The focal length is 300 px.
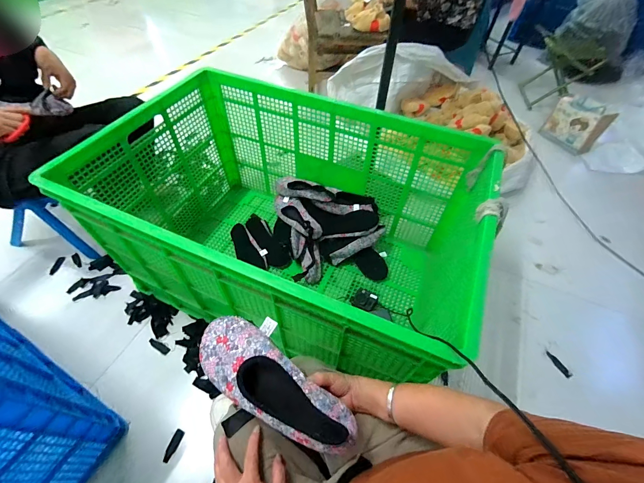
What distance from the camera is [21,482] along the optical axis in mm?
618

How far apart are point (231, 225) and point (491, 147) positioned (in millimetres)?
1019

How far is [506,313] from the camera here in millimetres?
1101

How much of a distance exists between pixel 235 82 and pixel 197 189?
43.9 centimetres

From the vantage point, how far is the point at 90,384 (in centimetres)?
91.5

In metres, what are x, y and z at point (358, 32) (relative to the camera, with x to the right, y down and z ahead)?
(0.208, -1.174, 1.716)

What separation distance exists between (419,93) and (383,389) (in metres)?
2.004

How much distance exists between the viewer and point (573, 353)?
143.4 cm

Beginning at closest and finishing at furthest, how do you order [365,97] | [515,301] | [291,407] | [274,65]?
[291,407] < [515,301] < [365,97] < [274,65]

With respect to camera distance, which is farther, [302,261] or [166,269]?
[302,261]

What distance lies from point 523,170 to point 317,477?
170.6 cm

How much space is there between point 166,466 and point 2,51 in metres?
1.317

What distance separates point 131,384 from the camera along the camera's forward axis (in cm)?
93.9

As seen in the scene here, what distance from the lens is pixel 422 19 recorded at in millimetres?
1784

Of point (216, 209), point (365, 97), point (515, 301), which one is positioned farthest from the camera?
point (365, 97)

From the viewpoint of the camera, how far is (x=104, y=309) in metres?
1.065

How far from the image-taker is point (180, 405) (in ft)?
2.994

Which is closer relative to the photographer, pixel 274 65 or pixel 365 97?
pixel 365 97

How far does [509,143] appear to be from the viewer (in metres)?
1.725

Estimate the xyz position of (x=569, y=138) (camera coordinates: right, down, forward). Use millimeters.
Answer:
(1520, -633, 1870)

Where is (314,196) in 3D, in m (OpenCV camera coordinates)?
(-0.028, -0.175, 1.185)

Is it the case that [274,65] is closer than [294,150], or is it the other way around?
[294,150]

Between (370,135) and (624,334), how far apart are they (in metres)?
1.274
